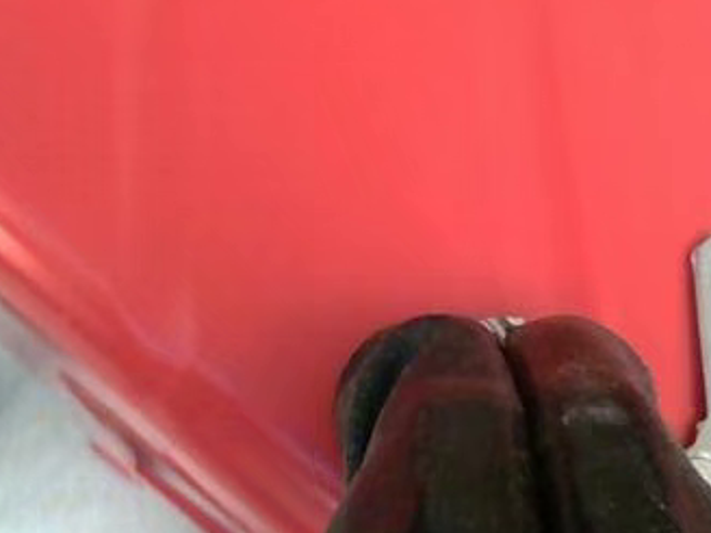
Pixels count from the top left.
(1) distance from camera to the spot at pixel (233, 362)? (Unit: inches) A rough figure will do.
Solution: Approximately 4 inches.
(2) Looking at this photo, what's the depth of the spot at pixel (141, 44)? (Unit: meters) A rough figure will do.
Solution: Around 0.11 meters.
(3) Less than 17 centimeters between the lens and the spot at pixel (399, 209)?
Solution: yes
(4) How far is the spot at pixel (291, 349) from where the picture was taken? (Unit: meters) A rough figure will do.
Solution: 0.10 meters, roughly.
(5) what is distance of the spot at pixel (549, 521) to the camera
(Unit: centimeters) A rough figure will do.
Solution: I'd estimate 6 centimeters.
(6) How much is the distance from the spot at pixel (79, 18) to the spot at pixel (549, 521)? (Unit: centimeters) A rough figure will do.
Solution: Roughly 8 centimeters.
